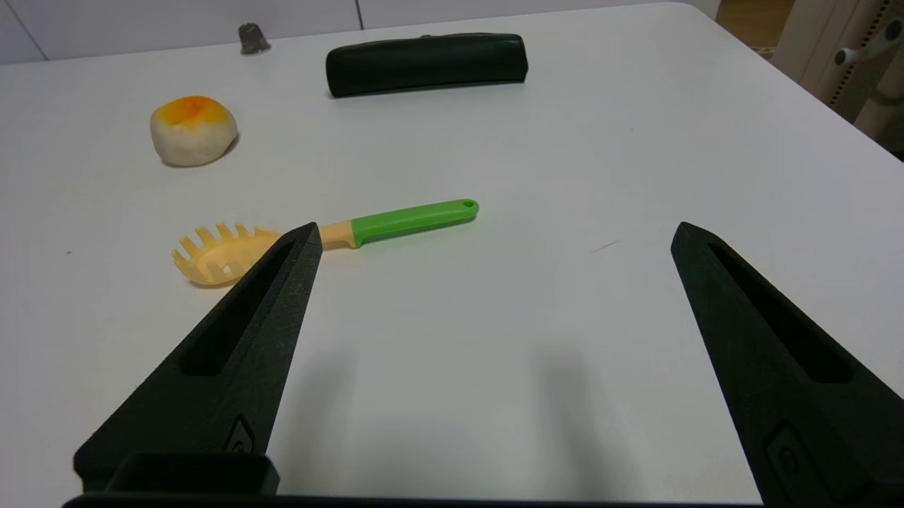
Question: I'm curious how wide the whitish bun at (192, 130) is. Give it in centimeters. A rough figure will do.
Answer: Close to 7 cm.

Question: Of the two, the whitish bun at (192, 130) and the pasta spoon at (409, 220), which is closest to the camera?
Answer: The pasta spoon, I think.

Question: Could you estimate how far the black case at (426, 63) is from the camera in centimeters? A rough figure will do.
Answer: Looks like 43 cm.

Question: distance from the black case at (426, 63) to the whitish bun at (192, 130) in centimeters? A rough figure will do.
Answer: roughly 21 cm

